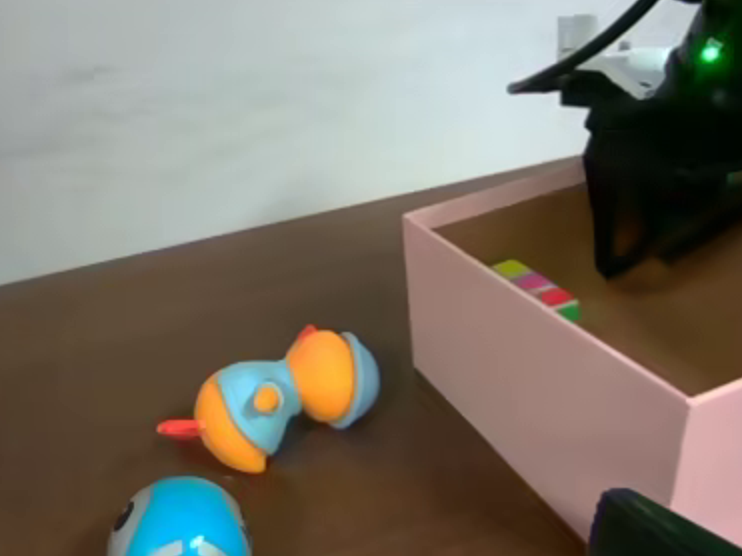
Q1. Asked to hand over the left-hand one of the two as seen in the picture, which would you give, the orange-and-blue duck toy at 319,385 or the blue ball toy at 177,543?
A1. The blue ball toy

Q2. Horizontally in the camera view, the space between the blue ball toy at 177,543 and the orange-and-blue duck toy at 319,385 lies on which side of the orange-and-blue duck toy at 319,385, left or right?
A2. Left

